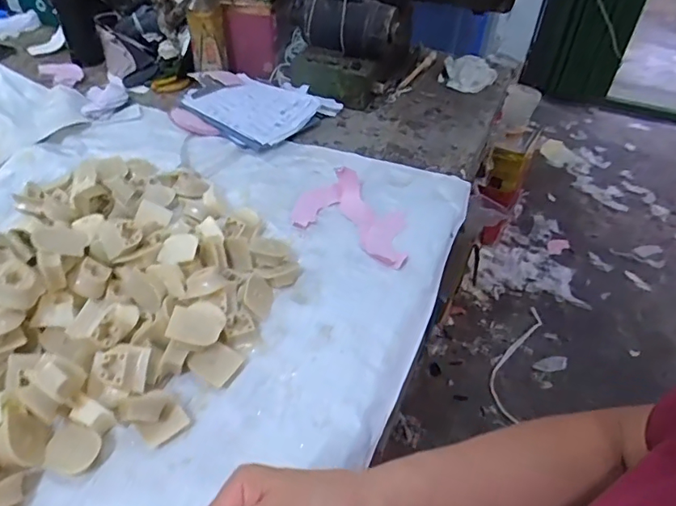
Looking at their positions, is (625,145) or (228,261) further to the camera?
(625,145)

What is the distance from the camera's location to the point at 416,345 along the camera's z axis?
0.554 m

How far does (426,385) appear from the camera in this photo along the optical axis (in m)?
1.302

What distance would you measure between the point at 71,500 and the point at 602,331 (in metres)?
1.462

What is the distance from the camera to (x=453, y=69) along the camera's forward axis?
102.2cm

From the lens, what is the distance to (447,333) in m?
1.424

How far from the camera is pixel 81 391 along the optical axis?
1.441ft

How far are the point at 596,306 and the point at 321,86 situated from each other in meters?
1.132

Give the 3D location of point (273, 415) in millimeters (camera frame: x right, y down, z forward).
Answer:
(-62, 156, 478)

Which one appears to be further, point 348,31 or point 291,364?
point 348,31

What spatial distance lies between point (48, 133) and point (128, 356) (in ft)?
1.717

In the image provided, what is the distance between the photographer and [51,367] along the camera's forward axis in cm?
41.3

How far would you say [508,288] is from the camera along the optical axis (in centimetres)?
156.4

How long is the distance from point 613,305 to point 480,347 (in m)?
0.482

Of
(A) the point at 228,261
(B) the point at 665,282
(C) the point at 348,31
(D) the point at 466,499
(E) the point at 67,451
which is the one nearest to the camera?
(D) the point at 466,499

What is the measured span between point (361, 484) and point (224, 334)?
27.6 centimetres

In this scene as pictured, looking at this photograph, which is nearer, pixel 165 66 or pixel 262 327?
pixel 262 327

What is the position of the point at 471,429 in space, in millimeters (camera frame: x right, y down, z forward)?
(324, 429, 1219)

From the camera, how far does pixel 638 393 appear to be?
1.321m

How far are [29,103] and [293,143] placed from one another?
1.621 ft

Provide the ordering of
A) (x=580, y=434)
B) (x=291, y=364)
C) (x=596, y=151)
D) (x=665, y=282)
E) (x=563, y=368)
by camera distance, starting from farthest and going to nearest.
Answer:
1. (x=596, y=151)
2. (x=665, y=282)
3. (x=563, y=368)
4. (x=291, y=364)
5. (x=580, y=434)

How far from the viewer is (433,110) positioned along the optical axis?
0.932 metres

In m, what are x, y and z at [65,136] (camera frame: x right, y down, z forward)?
(-0.440, -0.189, 0.796)
